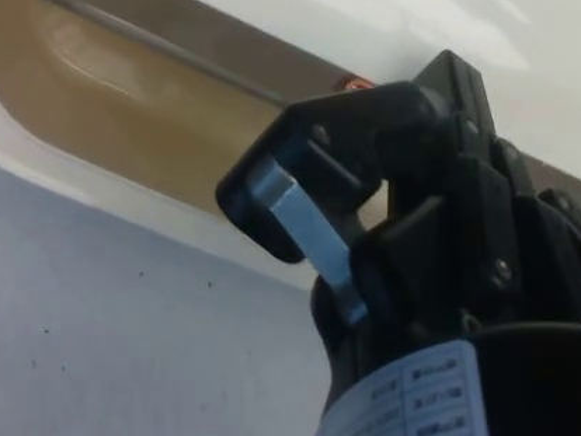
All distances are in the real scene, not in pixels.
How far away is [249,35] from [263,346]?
35.8 cm

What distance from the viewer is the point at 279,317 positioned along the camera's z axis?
584 millimetres

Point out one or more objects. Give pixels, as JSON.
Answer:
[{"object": "copper handle", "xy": [359, 83]}]

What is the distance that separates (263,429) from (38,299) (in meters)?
0.181

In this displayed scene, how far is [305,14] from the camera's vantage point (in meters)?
0.262

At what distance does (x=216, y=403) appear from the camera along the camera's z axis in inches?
23.75

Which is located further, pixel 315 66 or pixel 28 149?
pixel 28 149

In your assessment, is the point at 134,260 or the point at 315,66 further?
the point at 134,260

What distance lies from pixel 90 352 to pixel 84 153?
21.4 centimetres

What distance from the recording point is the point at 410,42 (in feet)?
0.881

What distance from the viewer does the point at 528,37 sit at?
0.278m

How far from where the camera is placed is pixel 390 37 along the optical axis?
0.876ft

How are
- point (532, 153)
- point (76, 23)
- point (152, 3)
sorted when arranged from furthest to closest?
1. point (76, 23)
2. point (532, 153)
3. point (152, 3)

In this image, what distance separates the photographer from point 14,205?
0.542 metres

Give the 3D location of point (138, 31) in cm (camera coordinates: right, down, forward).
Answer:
(-4.6, -5.7, 26.2)

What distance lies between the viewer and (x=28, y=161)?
15.54 inches

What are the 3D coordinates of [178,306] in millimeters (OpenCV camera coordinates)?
(-74, 59, 574)

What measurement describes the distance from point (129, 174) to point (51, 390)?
0.784 ft
